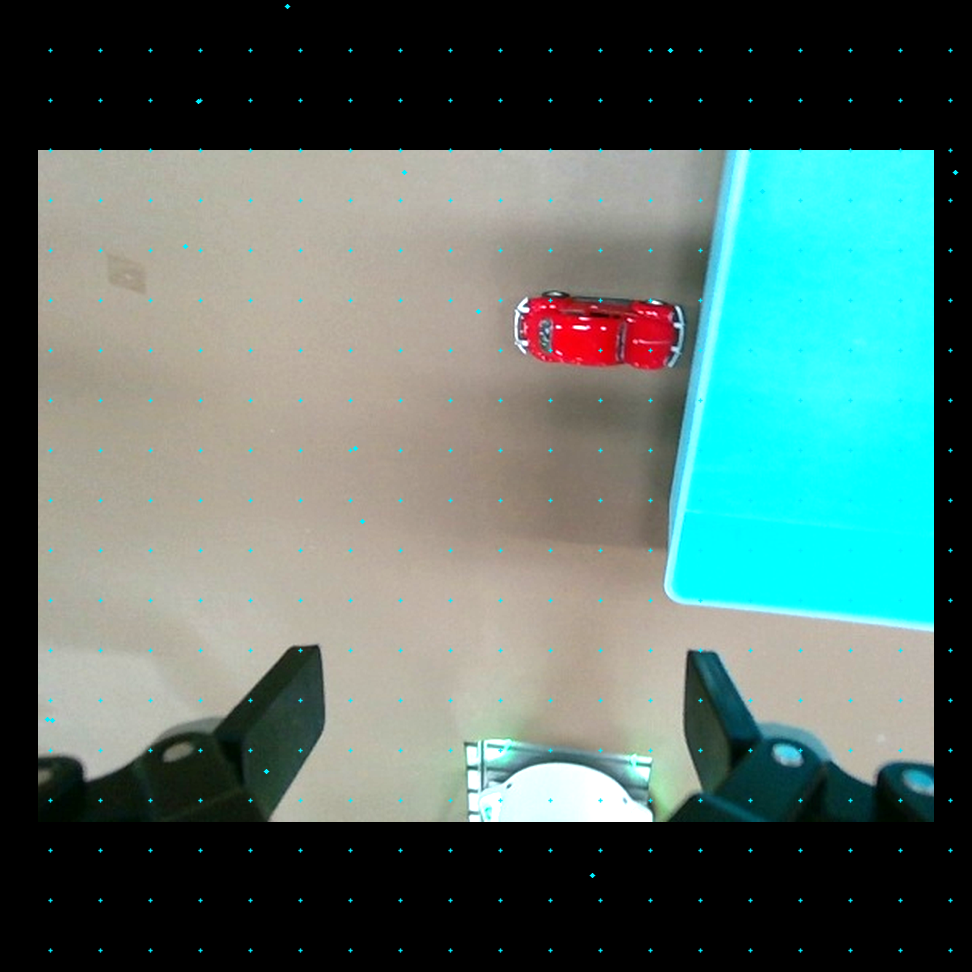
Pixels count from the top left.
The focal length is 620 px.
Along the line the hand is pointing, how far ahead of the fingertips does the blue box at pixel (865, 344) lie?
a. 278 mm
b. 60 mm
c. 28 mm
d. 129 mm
a. 278 mm
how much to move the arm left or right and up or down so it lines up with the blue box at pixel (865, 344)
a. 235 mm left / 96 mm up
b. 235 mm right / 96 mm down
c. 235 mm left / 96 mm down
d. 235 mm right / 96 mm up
d. 235 mm right / 96 mm up
